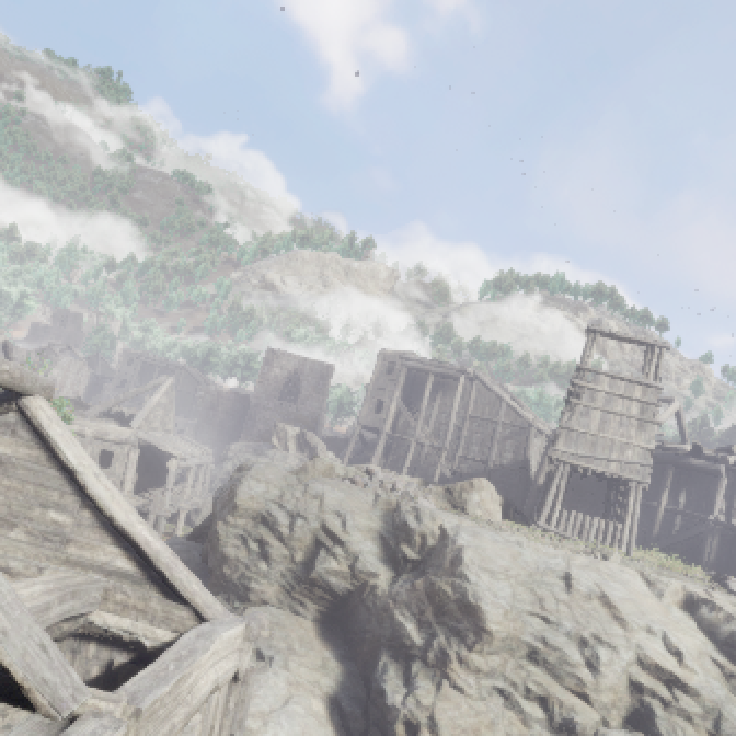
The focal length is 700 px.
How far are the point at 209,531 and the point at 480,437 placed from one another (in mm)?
26534

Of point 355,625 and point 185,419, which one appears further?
point 185,419

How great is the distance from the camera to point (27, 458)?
11.9 meters

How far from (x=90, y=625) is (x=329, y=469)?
13324 mm

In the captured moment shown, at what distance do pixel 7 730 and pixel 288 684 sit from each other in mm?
12858

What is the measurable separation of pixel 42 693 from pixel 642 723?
1554 centimetres

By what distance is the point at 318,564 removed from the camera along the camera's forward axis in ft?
66.7

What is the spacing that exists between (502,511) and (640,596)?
8637 millimetres

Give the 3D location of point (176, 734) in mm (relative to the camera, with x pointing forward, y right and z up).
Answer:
(8296, -2162, -4244)

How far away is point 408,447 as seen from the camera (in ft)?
156

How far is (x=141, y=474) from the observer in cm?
3778

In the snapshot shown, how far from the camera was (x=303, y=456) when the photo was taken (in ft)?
150

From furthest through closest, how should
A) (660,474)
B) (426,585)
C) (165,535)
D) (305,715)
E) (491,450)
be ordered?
(491,450), (165,535), (660,474), (426,585), (305,715)

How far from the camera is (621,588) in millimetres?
19342

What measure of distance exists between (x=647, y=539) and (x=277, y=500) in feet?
65.5

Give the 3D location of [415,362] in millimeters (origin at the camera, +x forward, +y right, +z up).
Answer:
(50435, 3605, 237)

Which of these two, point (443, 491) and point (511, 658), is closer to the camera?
point (511, 658)

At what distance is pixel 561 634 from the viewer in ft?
58.4

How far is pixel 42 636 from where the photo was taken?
22.5 ft

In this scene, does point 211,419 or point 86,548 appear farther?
point 211,419

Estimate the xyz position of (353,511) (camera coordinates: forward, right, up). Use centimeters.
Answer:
(2155, -34, -445)

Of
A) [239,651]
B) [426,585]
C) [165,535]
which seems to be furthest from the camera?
[165,535]

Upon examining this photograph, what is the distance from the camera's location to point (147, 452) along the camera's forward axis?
3825cm
